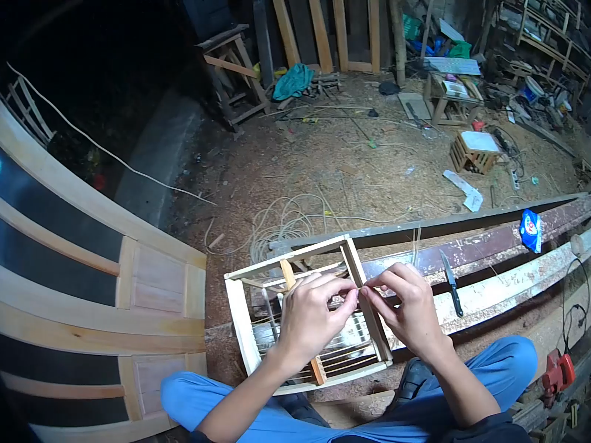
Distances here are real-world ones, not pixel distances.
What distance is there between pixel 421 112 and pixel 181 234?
220.4 cm

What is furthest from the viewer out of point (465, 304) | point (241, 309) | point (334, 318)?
point (465, 304)

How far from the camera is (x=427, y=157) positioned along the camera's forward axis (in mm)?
1384

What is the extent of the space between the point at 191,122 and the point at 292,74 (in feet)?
4.17

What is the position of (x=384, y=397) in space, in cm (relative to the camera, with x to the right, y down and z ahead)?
(25.3, 52.9, 48.5)

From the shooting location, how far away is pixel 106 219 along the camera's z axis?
0.75m

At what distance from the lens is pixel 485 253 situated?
1.852ft

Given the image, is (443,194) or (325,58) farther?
(325,58)

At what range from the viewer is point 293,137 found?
173.8 centimetres

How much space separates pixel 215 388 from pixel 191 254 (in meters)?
1.09

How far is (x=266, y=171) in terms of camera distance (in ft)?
5.37

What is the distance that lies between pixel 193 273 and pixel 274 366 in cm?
118.5

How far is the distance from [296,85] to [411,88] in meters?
1.07

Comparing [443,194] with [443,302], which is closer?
[443,302]

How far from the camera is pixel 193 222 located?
1593mm

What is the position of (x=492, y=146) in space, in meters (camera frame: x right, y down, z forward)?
(1.305, -0.522, 1.024)

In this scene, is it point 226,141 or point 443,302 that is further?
point 226,141

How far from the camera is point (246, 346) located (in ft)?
1.04

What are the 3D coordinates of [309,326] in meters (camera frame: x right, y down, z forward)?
(0.015, 0.124, 0.247)

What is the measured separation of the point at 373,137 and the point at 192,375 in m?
1.72

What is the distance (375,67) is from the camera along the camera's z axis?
182.9 centimetres

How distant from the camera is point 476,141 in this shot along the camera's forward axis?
1062 mm

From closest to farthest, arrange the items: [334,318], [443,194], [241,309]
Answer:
[334,318] → [241,309] → [443,194]
